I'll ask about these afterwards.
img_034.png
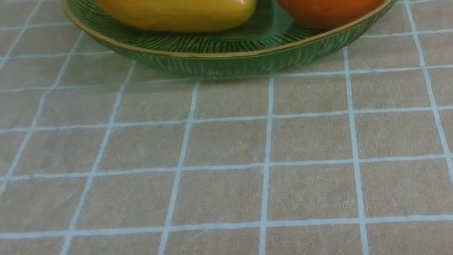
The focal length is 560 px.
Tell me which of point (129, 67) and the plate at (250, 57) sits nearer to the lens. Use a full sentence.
Between point (129, 67) and the plate at (250, 57), the one closer to the camera is the plate at (250, 57).

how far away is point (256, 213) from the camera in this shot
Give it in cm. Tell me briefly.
The image puts point (256, 213) at a depth of 27.7 cm.

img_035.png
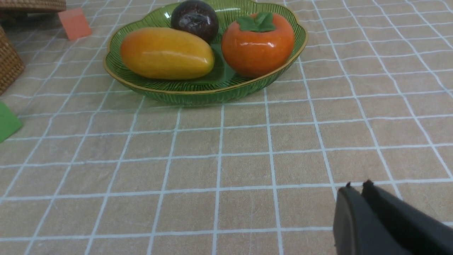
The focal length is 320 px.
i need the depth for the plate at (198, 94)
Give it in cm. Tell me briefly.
The depth at the plate at (198, 94) is 31.3 cm.

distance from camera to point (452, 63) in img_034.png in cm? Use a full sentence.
The distance from the camera to point (452, 63) in img_034.png is 33.8 cm.

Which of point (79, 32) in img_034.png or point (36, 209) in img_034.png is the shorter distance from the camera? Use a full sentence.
Out of point (79, 32) in img_034.png and point (36, 209) in img_034.png, closest to the camera is point (36, 209) in img_034.png.

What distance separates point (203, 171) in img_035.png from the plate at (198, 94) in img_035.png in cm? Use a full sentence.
A string stretched from point (203, 171) in img_035.png to the plate at (198, 94) in img_035.png would measure 7.6 cm.

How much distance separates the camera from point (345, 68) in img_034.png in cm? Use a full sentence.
Relative to the camera, point (345, 68) in img_034.png sits at a depth of 35.2 cm.

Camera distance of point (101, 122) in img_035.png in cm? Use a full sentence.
Point (101, 122) in img_035.png appears at a camera distance of 35.5 cm.

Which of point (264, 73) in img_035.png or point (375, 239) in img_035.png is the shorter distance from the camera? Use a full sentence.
From the camera's viewpoint, the closer of point (264, 73) in img_035.png and point (375, 239) in img_035.png is point (375, 239) in img_035.png.

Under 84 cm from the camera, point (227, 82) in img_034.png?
Yes

